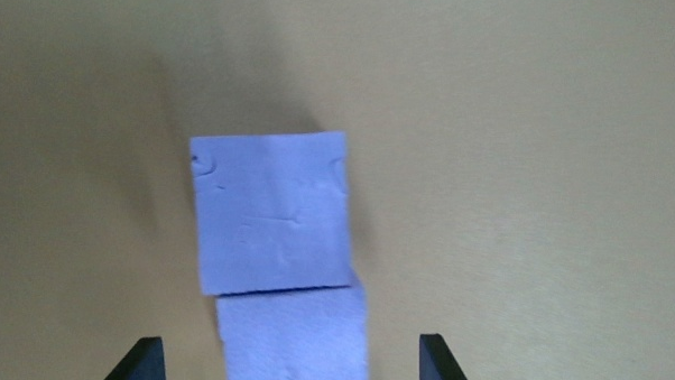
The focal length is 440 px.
In the wrist camera image, what side-to-side and up-down translation aligns the tool tip with the blue block seen at [271, 193]? Round it. -> 1 centimetre left and 6 centimetres up
In the direction the fingers point, how far is the blue block seen at [271, 193] ahead of the jaws? Round it. -> About 1 centimetre
